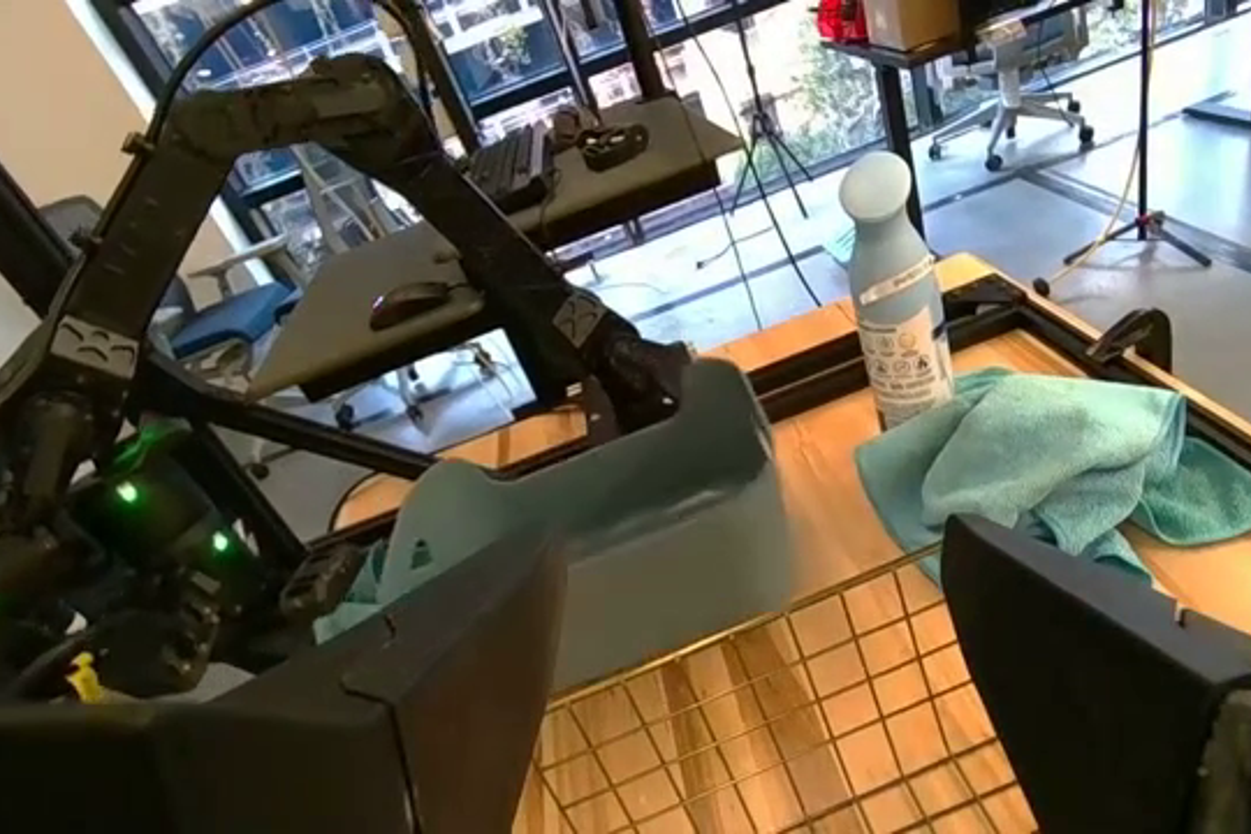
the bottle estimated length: 0.182 m
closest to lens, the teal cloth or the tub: The teal cloth
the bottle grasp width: 0.058 m
